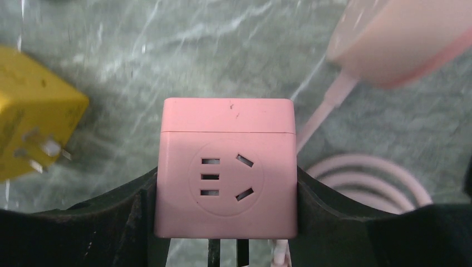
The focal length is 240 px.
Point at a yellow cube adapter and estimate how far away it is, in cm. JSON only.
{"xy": [43, 105], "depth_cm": 12.9}
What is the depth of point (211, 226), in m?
0.096
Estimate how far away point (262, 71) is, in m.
0.157
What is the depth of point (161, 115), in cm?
16.5
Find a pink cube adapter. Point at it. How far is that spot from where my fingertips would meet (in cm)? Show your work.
Where the fingertips would meet: pixel (231, 162), depth ≈ 14.9 cm
Pink cube adapter: pixel (226, 172), depth ≈ 9.8 cm
Forward = object depth − fingertip depth = 9.8 − 14.9 = -5.1 cm
Right of the fingertips ≈ 0.0 cm
Down from the fingertips ≈ -0.2 cm
Total distance = √(forward² + right² + down²) = √((-5.1)² + 0.0² + (-0.2)²) = 5.1 cm
